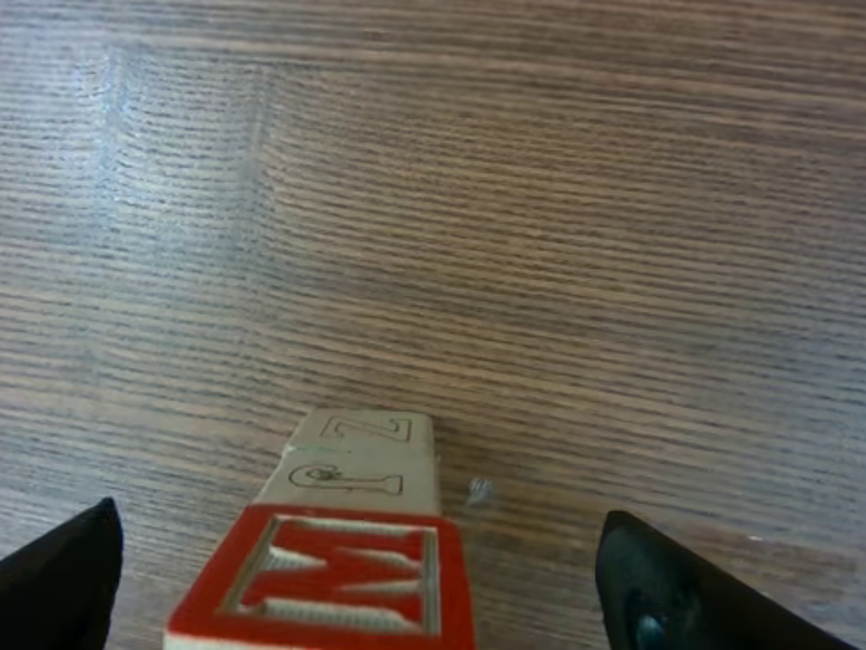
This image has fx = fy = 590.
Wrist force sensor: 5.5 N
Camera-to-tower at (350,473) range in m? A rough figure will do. about 0.10 m
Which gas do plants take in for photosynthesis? Carbon dioxide
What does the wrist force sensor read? The wrist force sensor reads 5.5 N.
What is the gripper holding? The gripper does not appear to be holding anything.
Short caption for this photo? Letter blocks on a wooden table
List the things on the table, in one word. Blocks
